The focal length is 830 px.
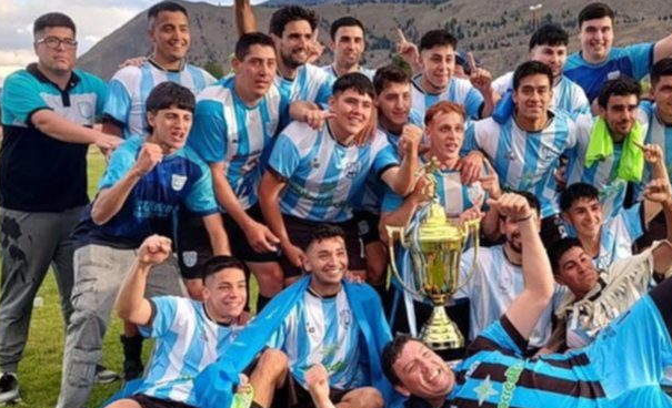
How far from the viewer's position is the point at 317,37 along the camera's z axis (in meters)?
6.07

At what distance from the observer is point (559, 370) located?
3827mm

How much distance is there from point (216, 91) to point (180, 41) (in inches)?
17.1

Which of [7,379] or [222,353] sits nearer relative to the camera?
[222,353]

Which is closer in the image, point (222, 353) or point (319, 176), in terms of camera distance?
point (222, 353)

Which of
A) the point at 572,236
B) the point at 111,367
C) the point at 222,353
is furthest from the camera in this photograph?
the point at 111,367

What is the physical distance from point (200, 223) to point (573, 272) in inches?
90.5

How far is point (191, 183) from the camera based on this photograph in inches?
197

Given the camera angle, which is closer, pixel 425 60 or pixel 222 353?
pixel 222 353

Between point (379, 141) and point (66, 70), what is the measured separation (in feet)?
6.75

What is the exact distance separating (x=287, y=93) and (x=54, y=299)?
189 inches

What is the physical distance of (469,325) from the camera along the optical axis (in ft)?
16.9

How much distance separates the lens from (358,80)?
199 inches

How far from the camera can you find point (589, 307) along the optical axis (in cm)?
439

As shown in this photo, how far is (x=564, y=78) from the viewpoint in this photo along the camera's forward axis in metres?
5.99

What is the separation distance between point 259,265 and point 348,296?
3.24ft

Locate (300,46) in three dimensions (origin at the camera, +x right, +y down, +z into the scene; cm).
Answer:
(-23, -106, 565)

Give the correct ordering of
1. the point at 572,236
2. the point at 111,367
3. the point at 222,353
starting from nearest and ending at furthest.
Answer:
1. the point at 222,353
2. the point at 572,236
3. the point at 111,367

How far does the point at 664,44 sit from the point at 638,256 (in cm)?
244

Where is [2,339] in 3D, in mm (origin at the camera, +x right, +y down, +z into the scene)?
(-2177, 898, 5586)

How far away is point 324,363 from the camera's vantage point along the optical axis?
4542 millimetres

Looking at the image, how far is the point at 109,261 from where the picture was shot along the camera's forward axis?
485 centimetres

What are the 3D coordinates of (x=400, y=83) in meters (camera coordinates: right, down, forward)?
(0.42, -0.78, 5.40)
